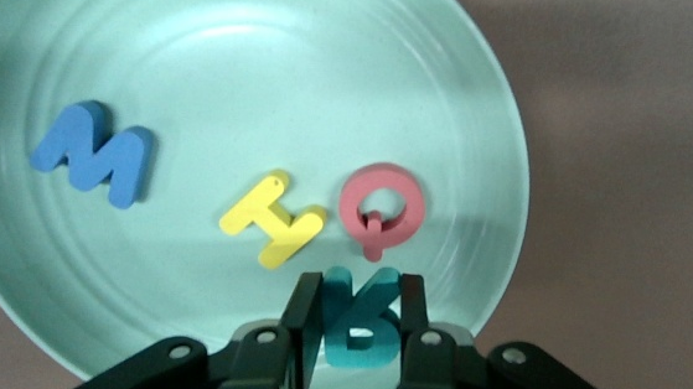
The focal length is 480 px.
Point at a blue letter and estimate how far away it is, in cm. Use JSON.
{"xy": [71, 143], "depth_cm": 17.4}
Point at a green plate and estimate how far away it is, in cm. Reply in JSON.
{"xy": [244, 25], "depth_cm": 17.0}
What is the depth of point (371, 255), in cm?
18.8
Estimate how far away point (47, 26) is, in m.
0.16
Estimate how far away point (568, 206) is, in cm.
19.5
